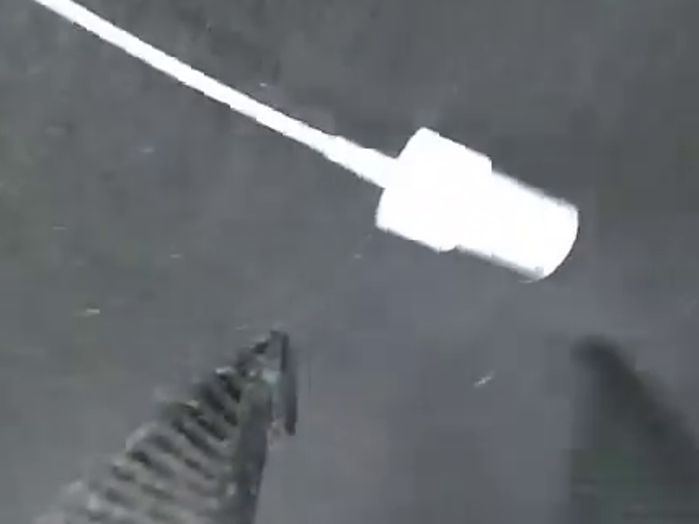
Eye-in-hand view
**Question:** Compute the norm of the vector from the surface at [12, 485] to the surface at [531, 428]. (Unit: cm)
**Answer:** 14.4 cm

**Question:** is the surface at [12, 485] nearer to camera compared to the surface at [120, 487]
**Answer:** no

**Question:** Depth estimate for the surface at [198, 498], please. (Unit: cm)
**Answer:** 9.2 cm

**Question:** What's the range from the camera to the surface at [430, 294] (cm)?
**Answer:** 18.6 cm

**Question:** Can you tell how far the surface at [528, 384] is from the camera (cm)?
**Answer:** 19.5 cm

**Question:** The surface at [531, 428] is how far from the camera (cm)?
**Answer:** 20.0 cm

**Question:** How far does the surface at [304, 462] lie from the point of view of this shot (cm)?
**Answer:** 20.4 cm

